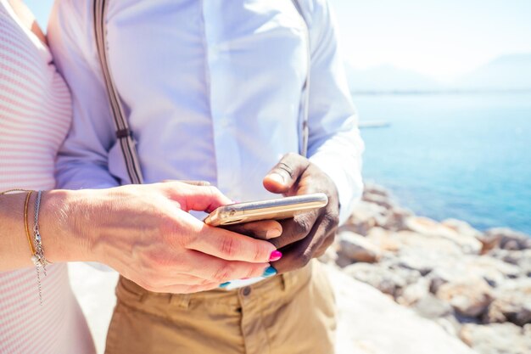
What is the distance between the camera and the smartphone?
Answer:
409 mm
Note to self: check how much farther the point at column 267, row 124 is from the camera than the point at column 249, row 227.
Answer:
153 mm
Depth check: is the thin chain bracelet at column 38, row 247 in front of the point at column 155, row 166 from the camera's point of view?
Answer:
yes
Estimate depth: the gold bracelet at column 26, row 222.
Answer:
430 mm
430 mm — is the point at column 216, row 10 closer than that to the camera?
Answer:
no
